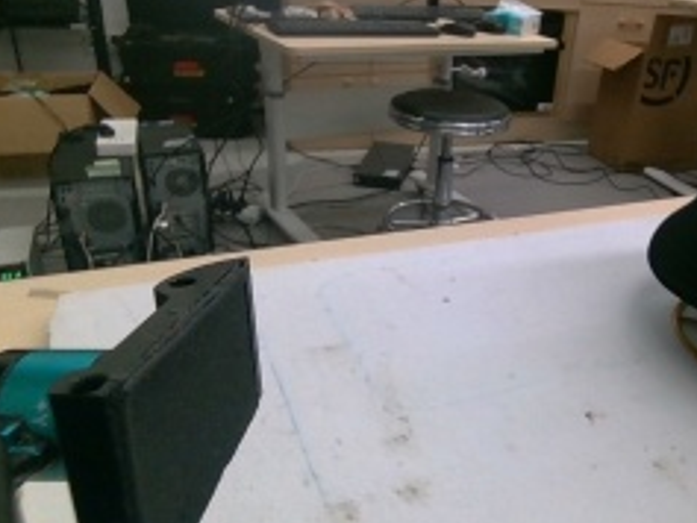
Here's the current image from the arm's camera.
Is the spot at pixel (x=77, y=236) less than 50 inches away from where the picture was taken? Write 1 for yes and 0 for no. 0
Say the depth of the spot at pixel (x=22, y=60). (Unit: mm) Depth: 2977 millimeters.
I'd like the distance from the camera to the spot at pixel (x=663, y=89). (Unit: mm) I'd estimate 2596 millimeters.
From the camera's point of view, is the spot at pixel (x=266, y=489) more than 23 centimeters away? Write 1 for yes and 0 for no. 1
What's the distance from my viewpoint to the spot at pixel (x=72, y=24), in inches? Depth: 110.7 inches.
